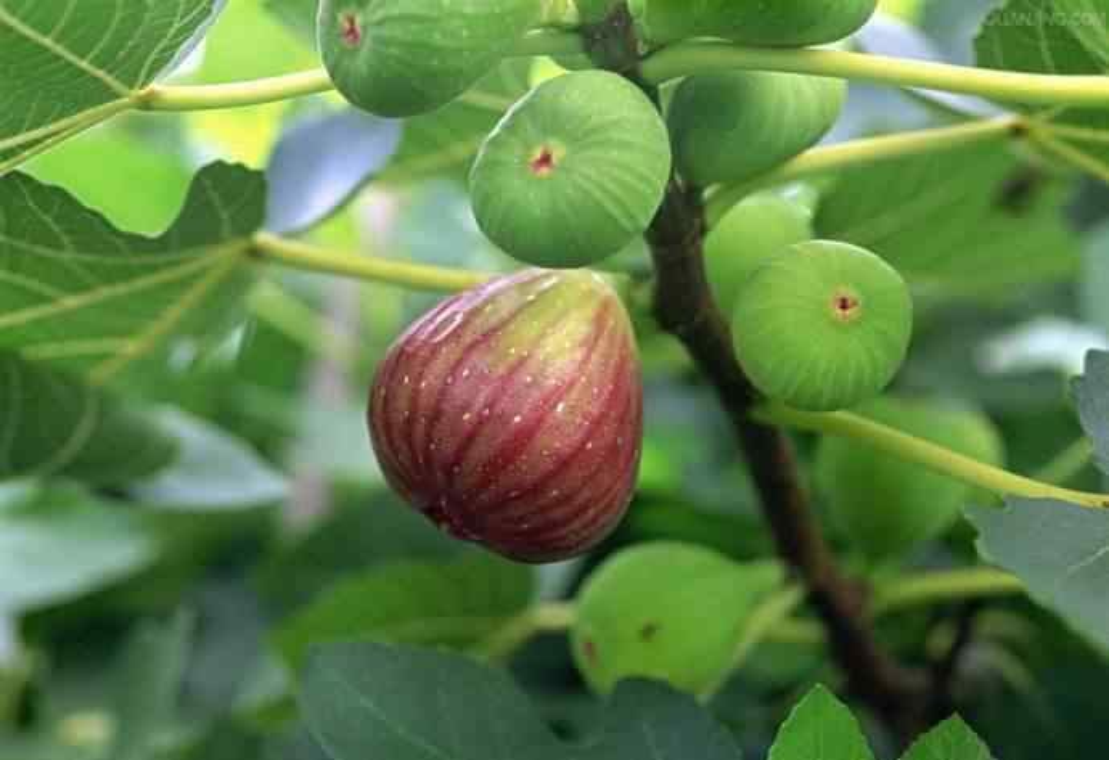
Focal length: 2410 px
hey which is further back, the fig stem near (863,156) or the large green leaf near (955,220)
the large green leaf

